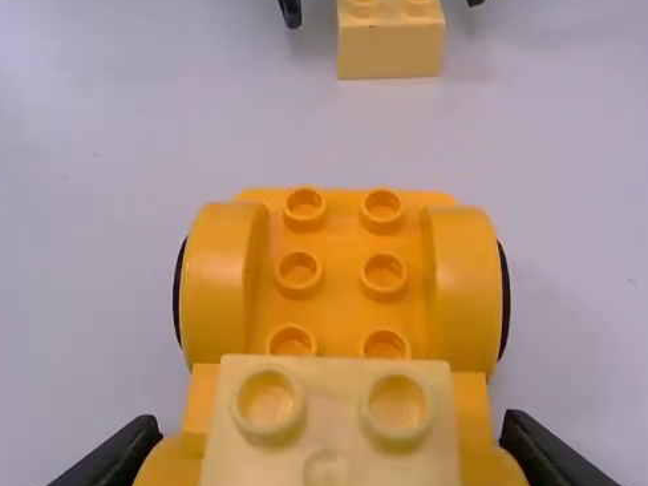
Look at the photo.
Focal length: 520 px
Estimate the distance that separates pixel (537, 271) and pixel (360, 223).
[A] 0.030 m
[B] 0.049 m
B
nearer the camera? pixel (229, 468) or pixel (187, 175)
[A] pixel (187, 175)
[B] pixel (229, 468)
B
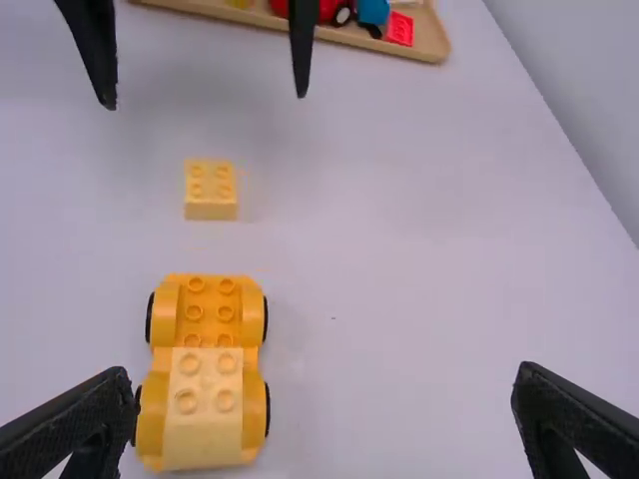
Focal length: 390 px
Estimate the distance that separates pixel (257, 26) and pixel (51, 325).
[A] 0.124 m
[B] 0.206 m
[C] 0.340 m
C
nearer the camera? pixel (357, 314) or pixel (5, 326)
[A] pixel (357, 314)
[B] pixel (5, 326)
B
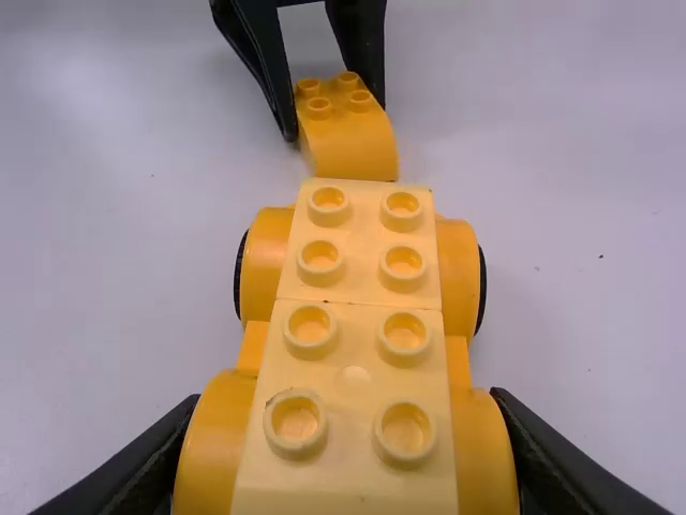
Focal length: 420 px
Estimate the distance that separates pixel (282, 315) and pixel (197, 120).
[A] 0.143 m
[B] 0.375 m
[C] 0.231 m
A
nearer the camera? pixel (282, 315) or pixel (500, 89)
[A] pixel (500, 89)
[B] pixel (282, 315)
B
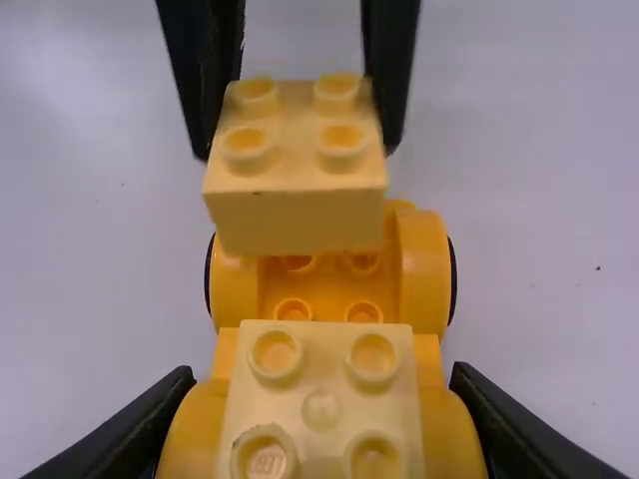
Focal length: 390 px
Estimate the distance that separates pixel (272, 238) and pixel (579, 53).
[A] 0.059 m
[B] 0.395 m
[C] 0.111 m
[D] 0.209 m
D
nearer the camera? pixel (494, 369) or pixel (272, 238)
[A] pixel (272, 238)
[B] pixel (494, 369)
A
